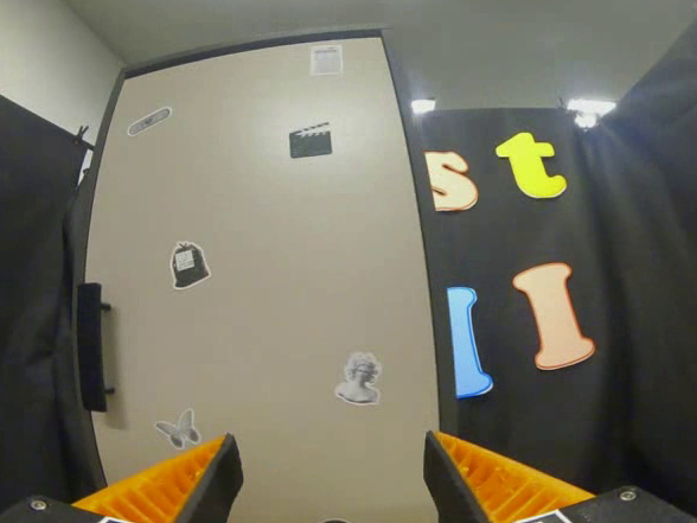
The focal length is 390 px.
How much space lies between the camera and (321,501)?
30.1 cm

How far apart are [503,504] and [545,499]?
1.3 centimetres

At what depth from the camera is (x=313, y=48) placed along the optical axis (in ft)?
1.367

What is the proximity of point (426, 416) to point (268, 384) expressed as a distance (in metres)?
0.149

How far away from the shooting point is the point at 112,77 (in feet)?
6.279

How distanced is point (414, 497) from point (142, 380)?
307 mm

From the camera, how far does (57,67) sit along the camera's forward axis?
1517mm

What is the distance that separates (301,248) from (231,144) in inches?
6.38

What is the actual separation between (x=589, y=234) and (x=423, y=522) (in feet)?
2.877

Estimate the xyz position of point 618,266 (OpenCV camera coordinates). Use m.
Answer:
(0.637, 0.009, 0.733)

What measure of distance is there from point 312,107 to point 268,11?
2028 mm

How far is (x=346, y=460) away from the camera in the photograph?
1.012 ft

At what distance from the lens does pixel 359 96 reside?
39.2 cm

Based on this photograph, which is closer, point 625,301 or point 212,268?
point 212,268

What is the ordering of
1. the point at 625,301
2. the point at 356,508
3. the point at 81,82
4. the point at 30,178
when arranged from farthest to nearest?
1. the point at 81,82
2. the point at 30,178
3. the point at 625,301
4. the point at 356,508

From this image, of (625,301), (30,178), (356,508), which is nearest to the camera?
(356,508)

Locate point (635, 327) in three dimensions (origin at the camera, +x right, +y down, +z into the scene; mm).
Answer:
(634, 159, 648)

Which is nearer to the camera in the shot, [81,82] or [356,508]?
[356,508]

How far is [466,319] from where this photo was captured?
1.022 m

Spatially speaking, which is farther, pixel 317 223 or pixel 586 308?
pixel 586 308

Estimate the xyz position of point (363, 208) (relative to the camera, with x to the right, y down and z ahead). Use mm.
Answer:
(15, -58, 361)

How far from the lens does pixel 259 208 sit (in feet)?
1.209

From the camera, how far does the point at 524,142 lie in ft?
3.632
